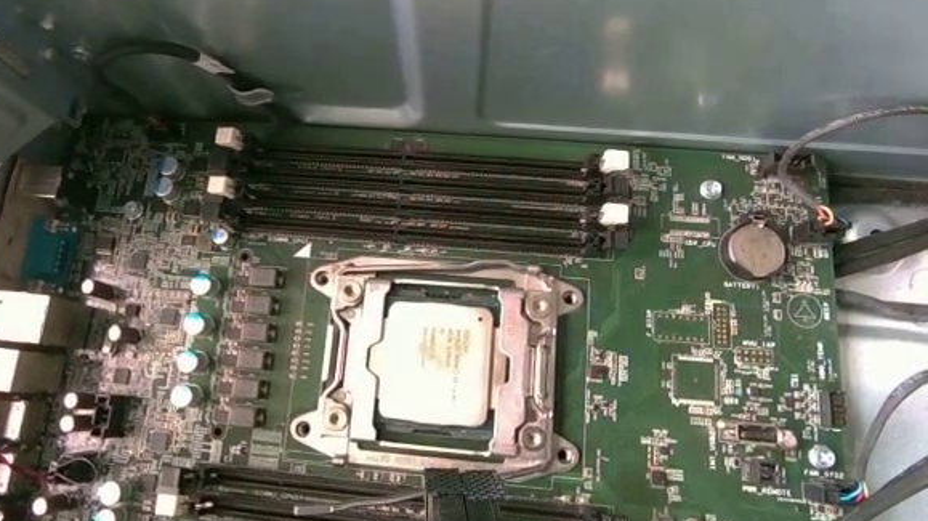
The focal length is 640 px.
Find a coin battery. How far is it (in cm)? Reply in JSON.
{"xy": [752, 249], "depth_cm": 23.1}
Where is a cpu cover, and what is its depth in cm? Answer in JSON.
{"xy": [355, 372], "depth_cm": 22.9}
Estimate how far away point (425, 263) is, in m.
0.241
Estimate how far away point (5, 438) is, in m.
0.223
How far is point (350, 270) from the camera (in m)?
0.243
